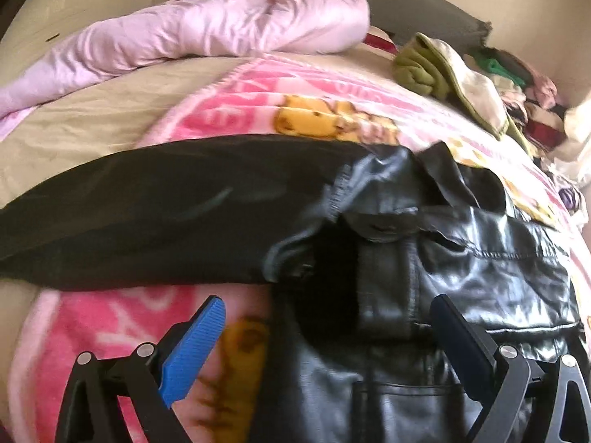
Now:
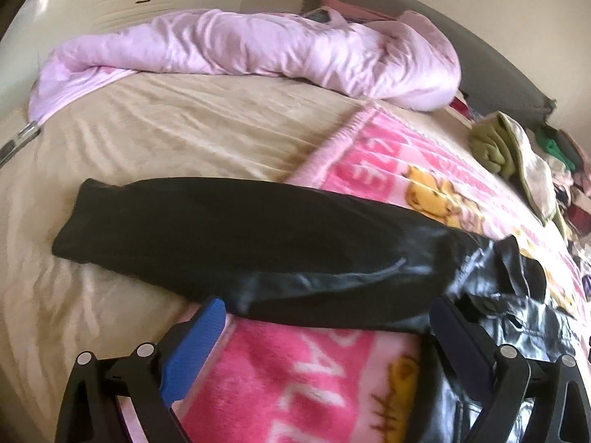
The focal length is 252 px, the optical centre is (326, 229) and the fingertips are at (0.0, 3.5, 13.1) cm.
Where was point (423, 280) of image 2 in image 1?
[265, 207]
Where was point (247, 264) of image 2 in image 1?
[67, 237]
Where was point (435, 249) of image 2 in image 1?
[291, 167]
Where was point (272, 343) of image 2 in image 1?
[80, 314]
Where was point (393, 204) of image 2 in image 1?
[248, 134]
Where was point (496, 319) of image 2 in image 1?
[397, 241]
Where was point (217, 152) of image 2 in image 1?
[80, 148]
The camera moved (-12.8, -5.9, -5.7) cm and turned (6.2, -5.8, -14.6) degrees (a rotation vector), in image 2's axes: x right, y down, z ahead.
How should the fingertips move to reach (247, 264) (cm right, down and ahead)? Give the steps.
Match in image 1: (67, 237)
Lens distortion: too large to triangulate
Depth ≈ 19.9 cm
Right of the camera ≈ -6.4 cm
Down from the camera ≈ 2.9 cm
From the fingertips = (right, down, depth) − fingertips = (-6.4, 2.9, 19.9) − (0.0, 3.5, 13.1) = (-6.4, -0.6, 6.8) cm
Between the fingers? no
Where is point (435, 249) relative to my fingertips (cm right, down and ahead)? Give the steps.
Match in image 1: (291, 167)
Lens distortion: too large to triangulate
Depth ≈ 27.9 cm
Right of the camera ≈ 13.0 cm
Down from the camera ≈ 2.4 cm
From the fingertips = (right, down, depth) − fingertips = (13.0, 2.4, 27.9) − (0.0, 3.5, 13.1) = (13.0, -1.1, 14.8) cm
Between the fingers? no
